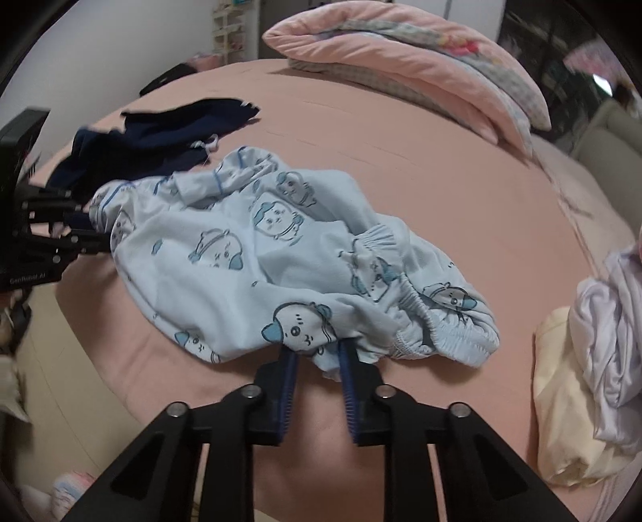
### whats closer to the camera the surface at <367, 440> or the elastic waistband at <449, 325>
the surface at <367, 440>

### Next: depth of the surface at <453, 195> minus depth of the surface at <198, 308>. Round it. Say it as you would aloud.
six inches

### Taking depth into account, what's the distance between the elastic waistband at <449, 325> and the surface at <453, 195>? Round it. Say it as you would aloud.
nine inches

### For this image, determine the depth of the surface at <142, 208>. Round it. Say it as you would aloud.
seven inches

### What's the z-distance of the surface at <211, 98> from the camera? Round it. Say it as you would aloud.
thirteen inches

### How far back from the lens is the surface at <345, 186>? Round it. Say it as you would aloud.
six inches

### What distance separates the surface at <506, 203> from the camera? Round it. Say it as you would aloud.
twelve inches

